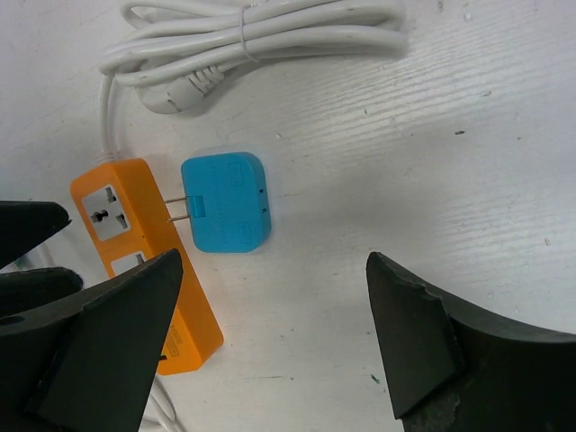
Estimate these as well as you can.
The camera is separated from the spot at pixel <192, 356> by 9.8 in.
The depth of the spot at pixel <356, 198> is 8.4 in.
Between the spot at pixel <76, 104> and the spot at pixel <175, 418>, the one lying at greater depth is the spot at pixel <175, 418>.
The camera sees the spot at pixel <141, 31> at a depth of 7.9 in.
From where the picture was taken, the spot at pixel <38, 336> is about 2.6 in away.
